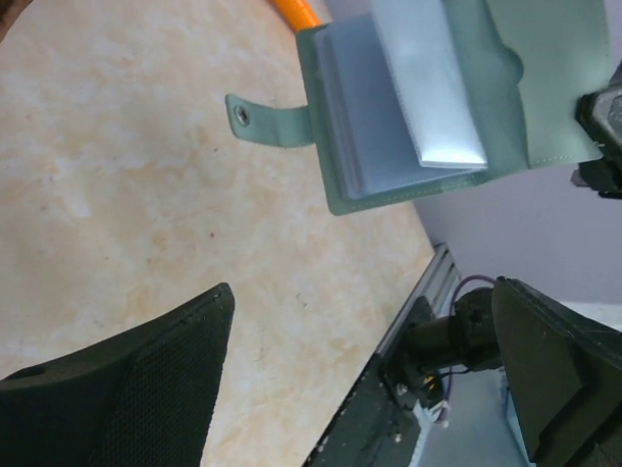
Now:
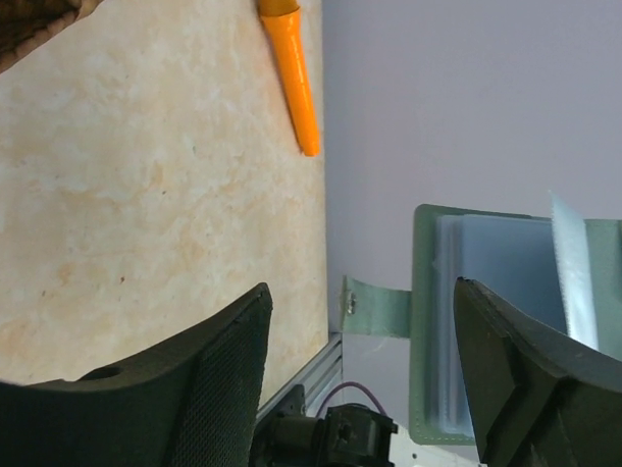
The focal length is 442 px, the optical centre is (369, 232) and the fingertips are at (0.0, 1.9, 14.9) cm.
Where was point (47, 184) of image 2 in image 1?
[109, 166]
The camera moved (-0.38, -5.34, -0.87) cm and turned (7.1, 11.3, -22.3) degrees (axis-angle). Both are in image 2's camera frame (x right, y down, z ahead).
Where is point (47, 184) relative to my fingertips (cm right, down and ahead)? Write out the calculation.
In image 1: (109, 166)
Lens distortion: small
With the camera's turn undone = (109, 166) rotated by (-7.1, -11.3, 22.3) degrees = (28, 93)
Disparity in y = 93 − 184 = -91 px
Pixels from centre = 93 − 232 = -139 px
Depth = (focal length × move down − pixels from centre × move ahead) / disparity = (442 × (-5.34) − (-139) × (-0.87)) / (-91) = (-2360.28 − 120.93) / (-91) = -2481.21 / (-91) = 27.3 cm
Right of the camera ≈ -20.2 cm
Down from the camera ≈ -3.0 cm
From the fingertips = (right, down, depth) − fingertips = (-20.2, -3.0, 27.3) − (0.0, 1.9, 14.9) = (-20.2, -4.9, 12.4) cm
Is that point where the fingertips would close? no
